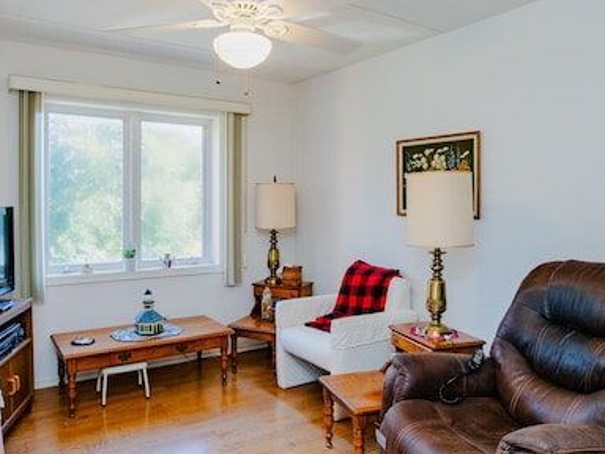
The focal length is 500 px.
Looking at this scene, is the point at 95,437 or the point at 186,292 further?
the point at 186,292

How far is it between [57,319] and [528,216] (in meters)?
3.31

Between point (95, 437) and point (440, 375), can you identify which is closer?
point (440, 375)

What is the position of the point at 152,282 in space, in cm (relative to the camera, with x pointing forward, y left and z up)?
(409, 125, -46)

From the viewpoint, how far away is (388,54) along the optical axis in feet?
12.5

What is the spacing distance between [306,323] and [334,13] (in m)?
2.18

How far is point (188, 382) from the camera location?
12.5ft

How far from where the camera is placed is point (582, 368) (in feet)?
6.75

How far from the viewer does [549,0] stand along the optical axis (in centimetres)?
277

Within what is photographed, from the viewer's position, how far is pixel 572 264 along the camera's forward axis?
2327 mm

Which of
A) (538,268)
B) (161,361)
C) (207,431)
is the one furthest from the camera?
(161,361)

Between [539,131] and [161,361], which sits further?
[161,361]

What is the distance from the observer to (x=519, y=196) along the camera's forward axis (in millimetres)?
2966

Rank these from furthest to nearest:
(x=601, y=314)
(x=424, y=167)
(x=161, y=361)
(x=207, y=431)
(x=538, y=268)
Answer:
(x=161, y=361), (x=424, y=167), (x=207, y=431), (x=538, y=268), (x=601, y=314)

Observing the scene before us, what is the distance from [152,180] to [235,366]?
1680mm

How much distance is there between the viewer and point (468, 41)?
321 cm

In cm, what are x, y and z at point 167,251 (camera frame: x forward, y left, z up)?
(424, 116, -21)

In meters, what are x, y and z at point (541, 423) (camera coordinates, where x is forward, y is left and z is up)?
(2.08, -0.96, -0.80)

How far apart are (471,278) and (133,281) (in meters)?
2.57

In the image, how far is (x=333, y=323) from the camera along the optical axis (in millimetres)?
3154

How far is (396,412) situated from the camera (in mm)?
2185

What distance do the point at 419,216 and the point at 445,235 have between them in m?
0.17

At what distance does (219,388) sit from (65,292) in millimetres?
1368
